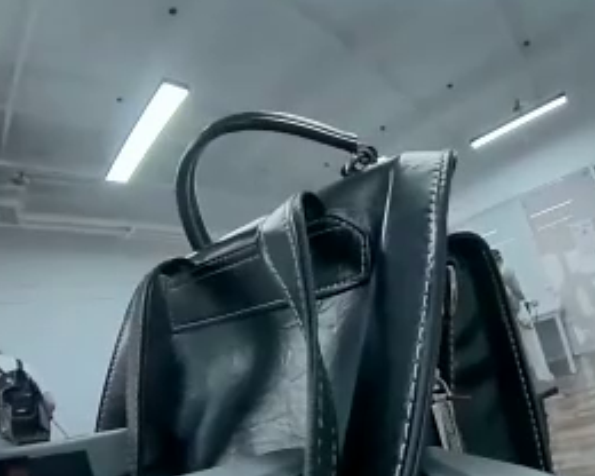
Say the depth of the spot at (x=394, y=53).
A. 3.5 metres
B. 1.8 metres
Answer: A.
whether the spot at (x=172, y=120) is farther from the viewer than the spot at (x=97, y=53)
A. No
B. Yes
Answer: B.
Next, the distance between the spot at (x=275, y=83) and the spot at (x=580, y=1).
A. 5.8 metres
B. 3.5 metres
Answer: B.
